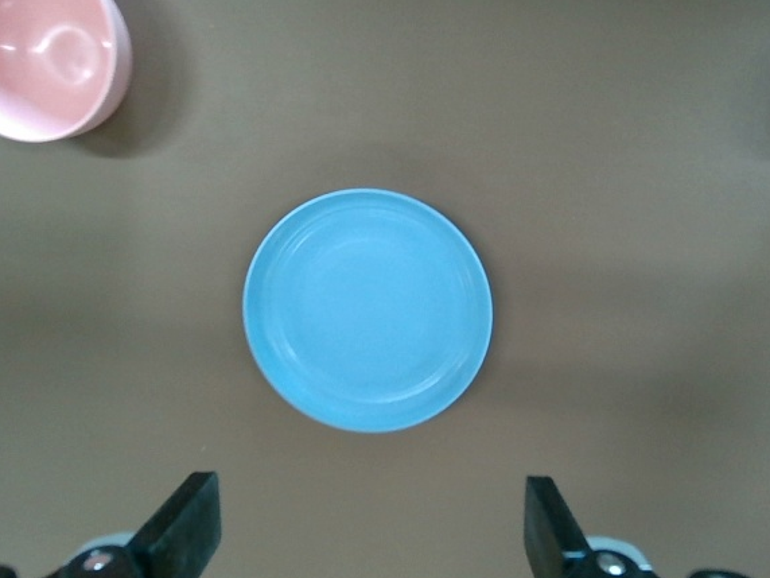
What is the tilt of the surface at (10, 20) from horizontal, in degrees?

~28 degrees.

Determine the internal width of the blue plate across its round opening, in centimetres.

~19 cm.

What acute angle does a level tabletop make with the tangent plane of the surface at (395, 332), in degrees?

~1 degree.

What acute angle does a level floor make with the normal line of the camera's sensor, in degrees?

~76 degrees.

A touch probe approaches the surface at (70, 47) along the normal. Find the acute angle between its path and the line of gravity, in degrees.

~6 degrees.

